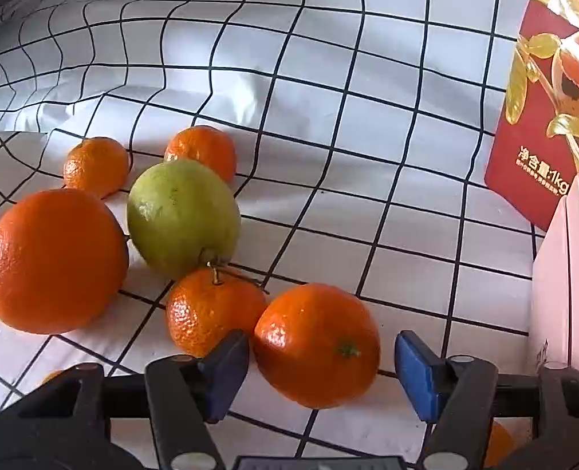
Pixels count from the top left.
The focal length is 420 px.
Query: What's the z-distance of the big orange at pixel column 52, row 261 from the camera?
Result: Roughly 16.7 cm.
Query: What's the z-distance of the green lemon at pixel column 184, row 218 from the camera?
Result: Roughly 18.8 cm.
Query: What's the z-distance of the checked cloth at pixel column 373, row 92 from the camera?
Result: Roughly 26.4 cm.
